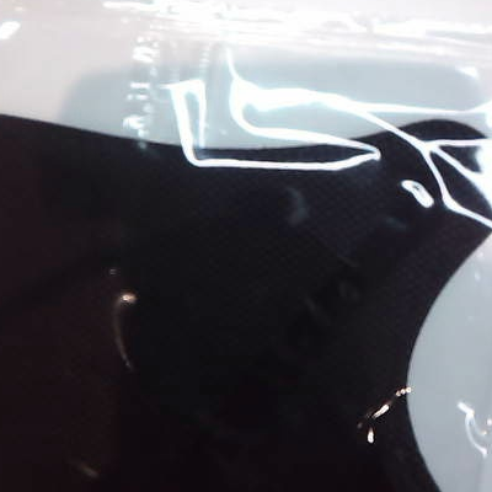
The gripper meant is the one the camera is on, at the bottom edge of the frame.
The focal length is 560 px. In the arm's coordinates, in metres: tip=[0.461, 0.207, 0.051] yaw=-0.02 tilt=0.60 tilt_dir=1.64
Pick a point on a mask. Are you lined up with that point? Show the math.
Mask: at (176, 369)
Where the gripper would land, going straight down: (157, 466)
Offset right in the picture ~ 0.004 m
Offset up in the picture ~ 0.017 m
Picture right, in the arm's axes = (cos(yaw), sin(yaw)) = (cos(-0.02), sin(-0.02)) = (1.000, -0.020)
Picture up, in the arm's axes = (-sin(yaw), cos(yaw)) = (0.020, 1.000)
Move = offset right * picture right + offset up * picture up = 0.004 * (1.000, -0.020) + 0.017 * (0.020, 1.000) = (0.004, 0.017) m
Goal = tip + move = (0.461, 0.207) + (0.004, 0.017) = (0.465, 0.224) m
Distance to move = sqrt(0.004**2 + 0.017**2) = 0.017 m
Lined up (within 0.02 m)? 0.017 < 0.02, so yes
